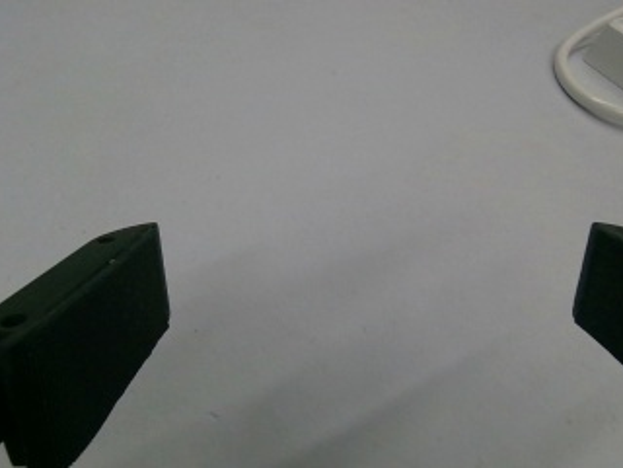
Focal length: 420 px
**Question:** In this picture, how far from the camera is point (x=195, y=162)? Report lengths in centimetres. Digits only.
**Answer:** 17.8

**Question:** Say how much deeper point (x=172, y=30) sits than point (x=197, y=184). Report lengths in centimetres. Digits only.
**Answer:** 5.6

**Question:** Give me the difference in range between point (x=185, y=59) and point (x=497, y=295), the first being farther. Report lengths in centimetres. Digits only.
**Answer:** 6.4

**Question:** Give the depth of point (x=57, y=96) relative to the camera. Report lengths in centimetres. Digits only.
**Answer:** 19.5

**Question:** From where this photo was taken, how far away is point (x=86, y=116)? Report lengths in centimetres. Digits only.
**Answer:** 18.9

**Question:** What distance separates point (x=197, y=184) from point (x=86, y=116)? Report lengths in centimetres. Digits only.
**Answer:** 6.4

